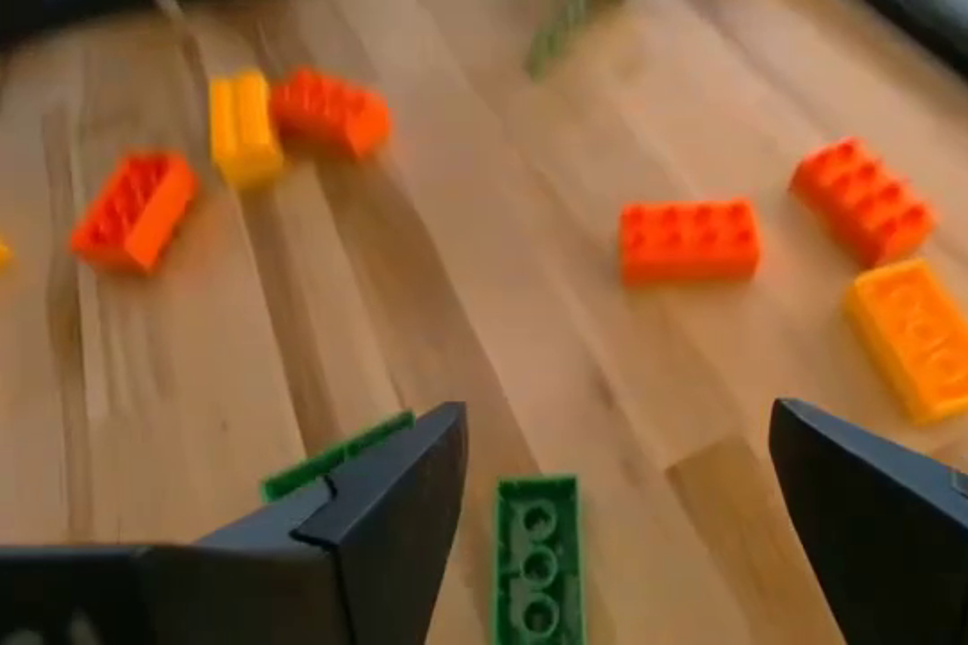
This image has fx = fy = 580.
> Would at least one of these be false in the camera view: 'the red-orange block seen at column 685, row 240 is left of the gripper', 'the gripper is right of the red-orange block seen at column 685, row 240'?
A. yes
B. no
A
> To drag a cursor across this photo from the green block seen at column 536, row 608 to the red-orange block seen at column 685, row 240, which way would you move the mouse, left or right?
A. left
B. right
B
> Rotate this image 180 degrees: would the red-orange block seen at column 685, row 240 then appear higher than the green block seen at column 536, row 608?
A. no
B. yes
A
